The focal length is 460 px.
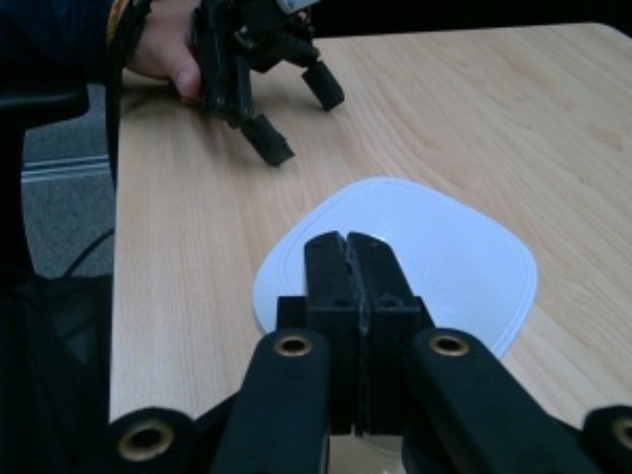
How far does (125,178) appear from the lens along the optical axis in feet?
1.109

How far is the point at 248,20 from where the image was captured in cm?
32.0

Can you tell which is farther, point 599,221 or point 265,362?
point 599,221

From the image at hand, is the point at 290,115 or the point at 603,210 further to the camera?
the point at 290,115

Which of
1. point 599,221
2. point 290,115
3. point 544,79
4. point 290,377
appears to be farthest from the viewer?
point 544,79

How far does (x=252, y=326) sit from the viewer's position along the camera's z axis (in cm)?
26.0

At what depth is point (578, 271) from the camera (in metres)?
0.306

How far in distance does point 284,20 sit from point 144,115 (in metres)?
0.152

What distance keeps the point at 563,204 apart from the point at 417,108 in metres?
0.155

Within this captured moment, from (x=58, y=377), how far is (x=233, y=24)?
0.276 metres

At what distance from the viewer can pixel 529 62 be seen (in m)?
0.516

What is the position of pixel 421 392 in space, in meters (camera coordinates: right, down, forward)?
(0.015, 0.023, 0.068)

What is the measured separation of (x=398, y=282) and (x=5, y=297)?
1.102 feet

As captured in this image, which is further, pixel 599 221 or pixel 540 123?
pixel 540 123

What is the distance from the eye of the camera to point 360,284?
0.297 ft

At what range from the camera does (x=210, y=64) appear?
0.328 meters

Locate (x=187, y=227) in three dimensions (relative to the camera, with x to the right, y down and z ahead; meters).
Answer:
(-0.087, -0.006, 0.309)

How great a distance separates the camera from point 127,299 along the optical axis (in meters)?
0.266

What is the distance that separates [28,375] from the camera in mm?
293

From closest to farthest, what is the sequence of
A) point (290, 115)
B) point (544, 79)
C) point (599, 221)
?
point (599, 221) < point (290, 115) < point (544, 79)

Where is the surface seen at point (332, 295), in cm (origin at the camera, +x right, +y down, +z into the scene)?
(0.3, 1.1, 8.5)

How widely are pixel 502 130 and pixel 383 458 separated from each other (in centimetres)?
31.6

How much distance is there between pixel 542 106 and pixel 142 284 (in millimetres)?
400
